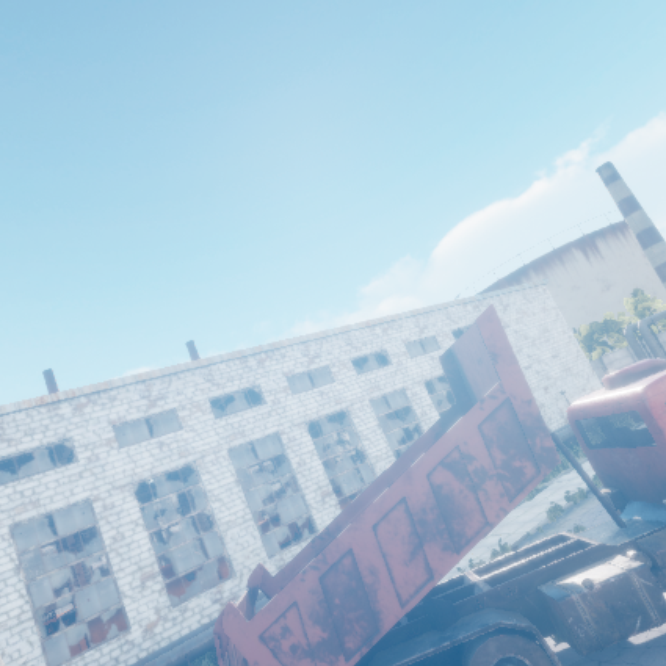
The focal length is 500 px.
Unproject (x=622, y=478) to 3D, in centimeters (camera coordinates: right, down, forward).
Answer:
(533, 279, 973)

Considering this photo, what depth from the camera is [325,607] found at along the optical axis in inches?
288

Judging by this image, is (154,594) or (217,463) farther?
(217,463)

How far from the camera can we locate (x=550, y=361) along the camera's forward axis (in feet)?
127

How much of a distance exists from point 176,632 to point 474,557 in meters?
11.4

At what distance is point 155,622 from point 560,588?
1594 centimetres

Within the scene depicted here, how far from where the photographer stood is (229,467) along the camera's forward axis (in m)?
22.0

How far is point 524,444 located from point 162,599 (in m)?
16.4

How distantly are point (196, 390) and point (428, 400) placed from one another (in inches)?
563

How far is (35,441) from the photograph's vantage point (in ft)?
59.9

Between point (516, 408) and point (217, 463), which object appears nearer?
point (516, 408)

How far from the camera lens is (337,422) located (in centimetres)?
4752

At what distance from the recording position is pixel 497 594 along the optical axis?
814 cm

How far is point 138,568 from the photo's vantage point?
717 inches

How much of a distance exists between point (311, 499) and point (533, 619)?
16352 millimetres

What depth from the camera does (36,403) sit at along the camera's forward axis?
61.1 ft

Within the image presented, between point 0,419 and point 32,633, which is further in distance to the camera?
point 0,419

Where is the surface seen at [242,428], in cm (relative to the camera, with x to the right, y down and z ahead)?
(-438, 467, 2317)

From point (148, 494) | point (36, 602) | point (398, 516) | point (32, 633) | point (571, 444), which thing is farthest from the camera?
point (36, 602)

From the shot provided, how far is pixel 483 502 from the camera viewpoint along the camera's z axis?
772 cm

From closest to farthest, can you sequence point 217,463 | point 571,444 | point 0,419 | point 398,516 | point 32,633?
point 398,516
point 32,633
point 0,419
point 217,463
point 571,444

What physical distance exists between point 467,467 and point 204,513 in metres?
34.9

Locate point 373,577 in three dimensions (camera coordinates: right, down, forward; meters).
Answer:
(0.59, 3.74, 7.43)
